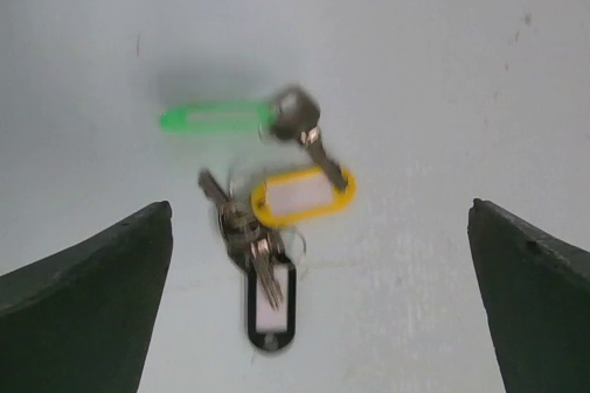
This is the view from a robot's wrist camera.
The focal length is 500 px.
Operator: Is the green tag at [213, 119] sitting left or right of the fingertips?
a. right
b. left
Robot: b
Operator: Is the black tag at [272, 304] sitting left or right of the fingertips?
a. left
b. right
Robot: a
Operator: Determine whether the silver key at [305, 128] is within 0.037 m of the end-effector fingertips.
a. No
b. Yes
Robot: a
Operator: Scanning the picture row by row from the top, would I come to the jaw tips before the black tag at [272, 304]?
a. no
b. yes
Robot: b
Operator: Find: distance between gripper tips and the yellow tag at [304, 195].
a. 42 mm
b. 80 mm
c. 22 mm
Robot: b
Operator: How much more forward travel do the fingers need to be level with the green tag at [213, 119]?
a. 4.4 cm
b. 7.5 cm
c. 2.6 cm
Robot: b
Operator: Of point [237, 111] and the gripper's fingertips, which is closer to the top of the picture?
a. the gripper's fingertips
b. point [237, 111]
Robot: b
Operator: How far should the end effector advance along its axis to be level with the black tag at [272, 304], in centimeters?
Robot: 1.4 cm
